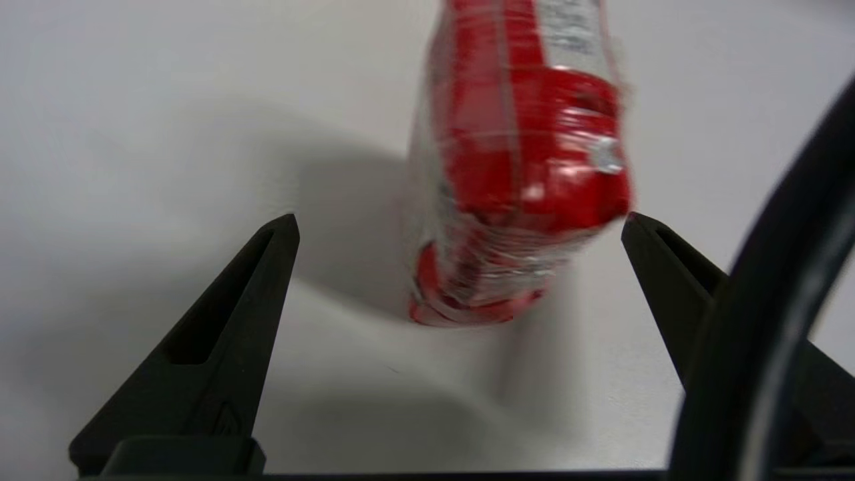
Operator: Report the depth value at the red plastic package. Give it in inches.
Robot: 2.4
